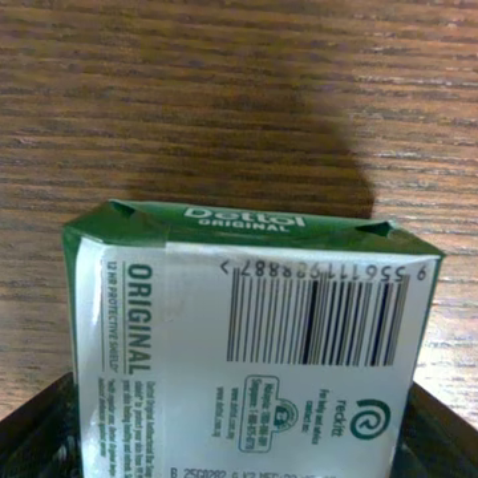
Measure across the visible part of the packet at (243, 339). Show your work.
Physical span ≈ 5.2 cm
Endpoints: (72, 339), (421, 339)
Apparent span = 421 - 72 = 349 px
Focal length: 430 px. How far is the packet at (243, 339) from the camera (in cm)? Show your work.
Distance = focal length × physical span / apparent span = 430 × 5.2 / 349 = 6.4 cm
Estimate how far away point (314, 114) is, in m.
0.08
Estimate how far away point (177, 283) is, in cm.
6.0
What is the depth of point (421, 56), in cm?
8.1
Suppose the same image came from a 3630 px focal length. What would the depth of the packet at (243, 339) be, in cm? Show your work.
Distance = focal length × physical span / apparent span = 3630 × 5.2 / 349 = 54.1 cm
